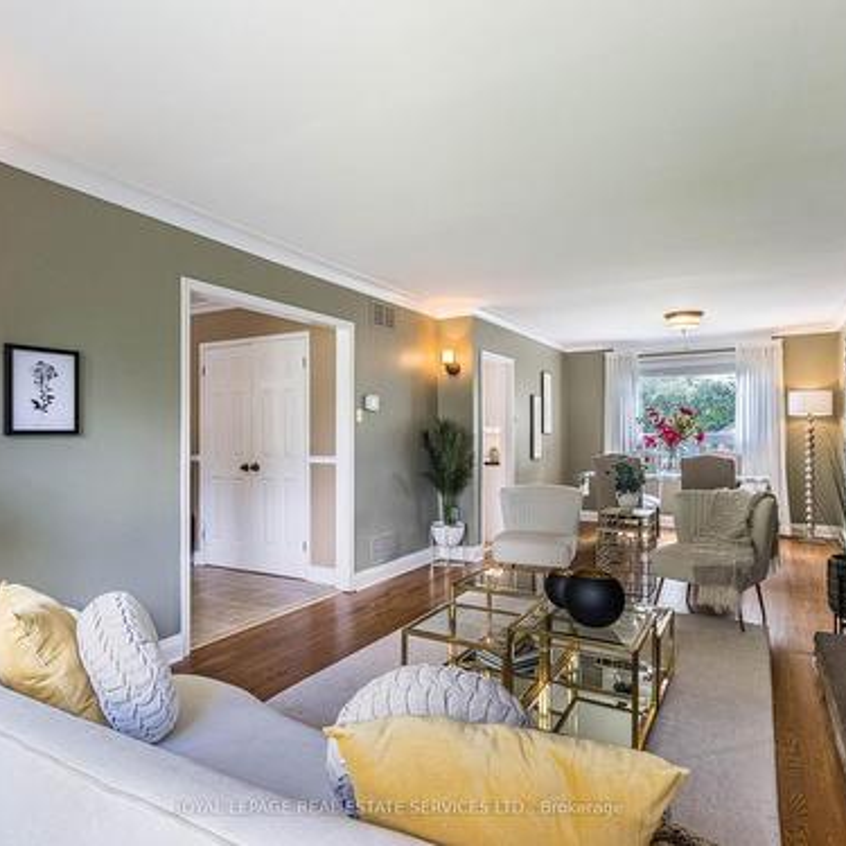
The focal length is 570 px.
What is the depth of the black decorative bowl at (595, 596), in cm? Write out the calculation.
Opposite edges: (565, 599), (626, 599)
Actual span ≈ 25.0 cm
Span in the image = 626 − 565 = 61 px
Depth = focal length × actual span / span in the image = 570 × 25.0 / 61 = 233.6 cm
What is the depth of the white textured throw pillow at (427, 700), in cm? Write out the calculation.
Opposite edges: (332, 789), (513, 695)
Actual span ≈ 36.4 cm
Span in the image = √((513 − 332)² + (789 − 695)²) = 204 px
Depth = focal length × actual span / span in the image = 570 × 36.4 / 204 = 101.7 cm
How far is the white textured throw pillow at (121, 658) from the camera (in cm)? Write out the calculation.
Opposite edges: (99, 595), (156, 742)
Actual span ≈ 38.0 cm
Span in the image = √((156 − 99)² + (742 − 595)²) = 158 px
Depth = focal length × actual span / span in the image = 570 × 38.0 / 158 = 137.1 cm
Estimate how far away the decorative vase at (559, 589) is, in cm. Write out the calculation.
Opposite edges: (558, 569), (558, 608)
Actual span ≈ 16.9 cm
Span in the image = 608 − 569 = 39 px
Depth = focal length × actual span / span in the image = 570 × 16.9 / 39 = 247.0 cm
